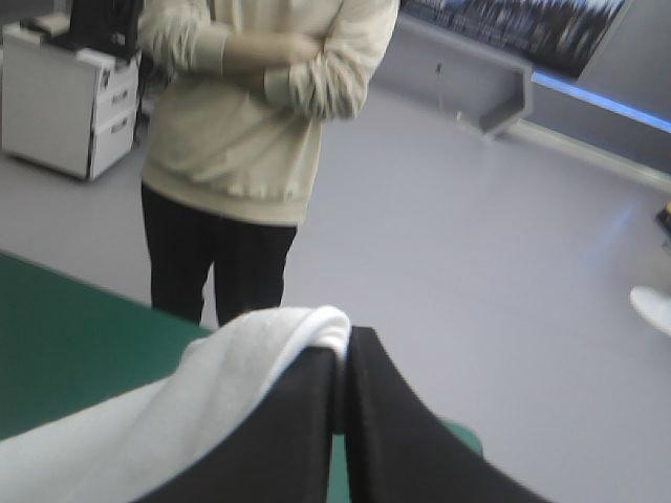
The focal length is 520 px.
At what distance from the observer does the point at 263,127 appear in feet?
3.30

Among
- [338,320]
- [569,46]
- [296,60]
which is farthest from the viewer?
[569,46]

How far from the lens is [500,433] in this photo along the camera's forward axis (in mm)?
1897

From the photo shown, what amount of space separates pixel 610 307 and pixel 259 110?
266.0cm

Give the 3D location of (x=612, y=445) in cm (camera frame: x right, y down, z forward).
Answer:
(108.1, 85.0, 202.7)

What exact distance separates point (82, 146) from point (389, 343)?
1630 millimetres

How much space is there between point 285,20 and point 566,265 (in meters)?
2.81

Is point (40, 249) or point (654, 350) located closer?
point (40, 249)

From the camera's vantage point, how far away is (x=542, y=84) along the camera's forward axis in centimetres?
449.5

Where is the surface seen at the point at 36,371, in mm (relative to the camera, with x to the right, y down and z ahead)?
(-382, 186, 671)

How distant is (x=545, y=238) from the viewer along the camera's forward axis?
3.44 m

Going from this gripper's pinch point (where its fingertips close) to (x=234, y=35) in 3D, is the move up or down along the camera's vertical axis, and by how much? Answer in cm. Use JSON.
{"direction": "up", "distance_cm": 36.4}

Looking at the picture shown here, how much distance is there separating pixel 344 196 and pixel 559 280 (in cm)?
133.4

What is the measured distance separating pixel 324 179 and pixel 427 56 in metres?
1.96

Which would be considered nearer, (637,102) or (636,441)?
(636,441)

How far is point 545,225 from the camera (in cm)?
361.7

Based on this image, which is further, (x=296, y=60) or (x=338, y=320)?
(x=296, y=60)

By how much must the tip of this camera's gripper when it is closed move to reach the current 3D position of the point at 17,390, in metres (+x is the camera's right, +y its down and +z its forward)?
(-0.389, 0.168, 0.518)

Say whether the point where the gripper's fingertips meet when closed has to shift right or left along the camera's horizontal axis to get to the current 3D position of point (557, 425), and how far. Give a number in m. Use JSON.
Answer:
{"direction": "right", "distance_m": 0.860}

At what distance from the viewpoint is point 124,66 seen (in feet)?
7.69

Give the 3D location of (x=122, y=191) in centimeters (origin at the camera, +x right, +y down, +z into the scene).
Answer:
(-104.4, -17.6, 256.6)

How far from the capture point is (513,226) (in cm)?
343.6

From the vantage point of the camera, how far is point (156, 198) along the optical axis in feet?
3.75

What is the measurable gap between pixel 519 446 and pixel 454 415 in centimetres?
24.9

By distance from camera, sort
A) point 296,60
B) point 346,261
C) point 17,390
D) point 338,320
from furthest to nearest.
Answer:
point 346,261
point 296,60
point 17,390
point 338,320

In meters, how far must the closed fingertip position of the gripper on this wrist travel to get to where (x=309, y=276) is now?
2.21

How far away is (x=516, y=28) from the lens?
4382 mm
